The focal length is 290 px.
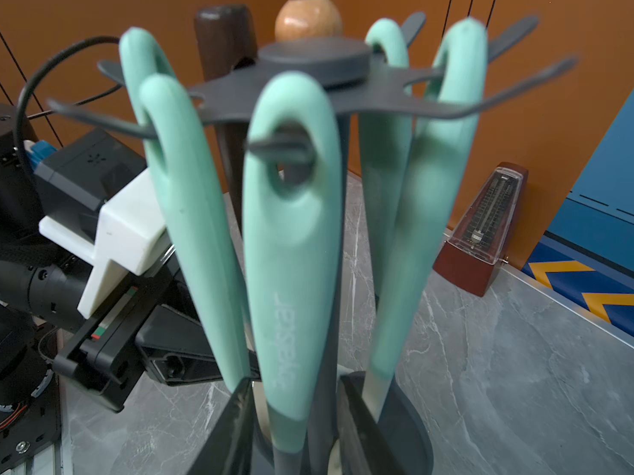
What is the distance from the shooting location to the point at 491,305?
51.5 cm

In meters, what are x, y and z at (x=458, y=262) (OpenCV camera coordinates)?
(0.245, 0.040, 0.526)

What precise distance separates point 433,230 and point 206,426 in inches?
16.07

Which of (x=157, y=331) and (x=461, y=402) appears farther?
(x=461, y=402)

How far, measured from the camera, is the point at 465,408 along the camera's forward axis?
1.305ft

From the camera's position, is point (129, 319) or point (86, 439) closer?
point (129, 319)

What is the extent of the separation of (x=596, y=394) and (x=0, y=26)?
0.995m

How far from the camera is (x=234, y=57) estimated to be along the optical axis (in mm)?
80

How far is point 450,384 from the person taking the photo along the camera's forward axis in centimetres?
41.8

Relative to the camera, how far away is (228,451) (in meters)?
0.060

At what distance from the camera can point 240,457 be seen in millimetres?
65

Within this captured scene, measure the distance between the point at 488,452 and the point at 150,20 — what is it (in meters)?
0.827

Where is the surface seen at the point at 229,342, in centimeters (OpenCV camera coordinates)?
(-2.8, 3.0, 8.9)

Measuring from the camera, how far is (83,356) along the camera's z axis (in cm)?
13.7

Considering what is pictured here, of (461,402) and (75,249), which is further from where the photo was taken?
(461,402)

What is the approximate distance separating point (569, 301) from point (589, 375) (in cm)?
13.6

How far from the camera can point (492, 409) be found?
0.398m

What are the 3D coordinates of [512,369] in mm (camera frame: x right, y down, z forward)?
(275, 173, 437)

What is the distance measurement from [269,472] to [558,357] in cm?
51.3

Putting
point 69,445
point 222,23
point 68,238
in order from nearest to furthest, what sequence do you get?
point 222,23, point 68,238, point 69,445

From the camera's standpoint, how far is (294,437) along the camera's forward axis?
0.092 metres

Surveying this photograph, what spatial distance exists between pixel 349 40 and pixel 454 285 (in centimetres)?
54.5

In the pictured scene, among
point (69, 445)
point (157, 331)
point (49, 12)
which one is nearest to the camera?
point (157, 331)
